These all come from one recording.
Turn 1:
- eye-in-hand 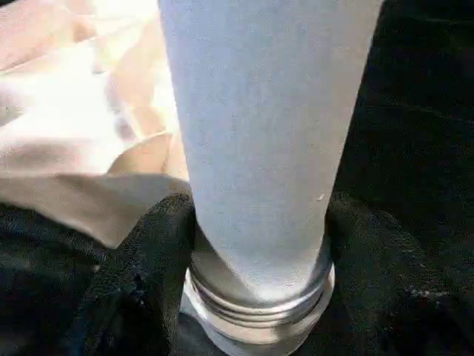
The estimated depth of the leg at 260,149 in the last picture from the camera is 6.2 centimetres.
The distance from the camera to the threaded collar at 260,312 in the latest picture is 9.5 centimetres.
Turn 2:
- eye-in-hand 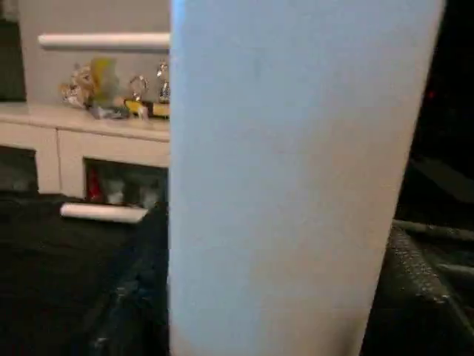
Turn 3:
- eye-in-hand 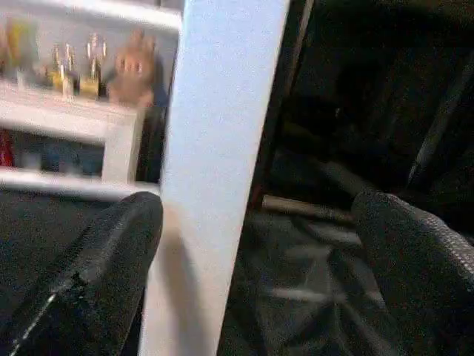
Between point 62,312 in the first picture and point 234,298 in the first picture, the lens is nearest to point 234,298 in the first picture.
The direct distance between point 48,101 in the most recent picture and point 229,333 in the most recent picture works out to 65.4 centimetres.
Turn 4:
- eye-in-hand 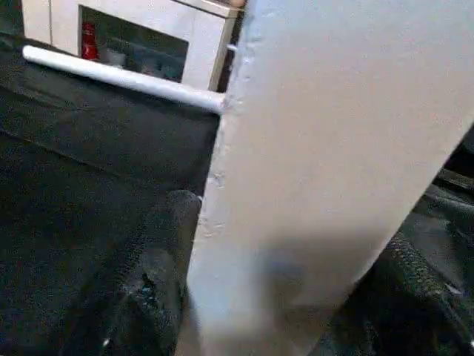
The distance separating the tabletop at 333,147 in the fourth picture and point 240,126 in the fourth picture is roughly 2.0 centimetres.
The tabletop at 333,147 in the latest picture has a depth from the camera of 6.0 centimetres.
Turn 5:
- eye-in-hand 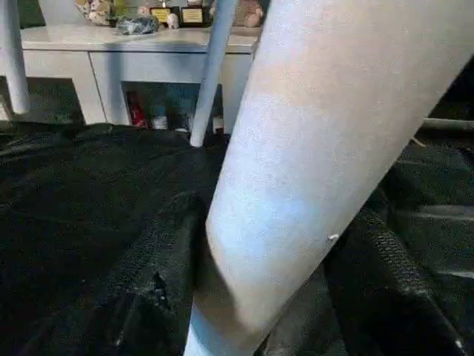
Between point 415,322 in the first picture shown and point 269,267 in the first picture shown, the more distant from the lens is point 269,267 in the first picture shown.
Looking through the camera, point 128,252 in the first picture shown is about 7.0 centimetres away.
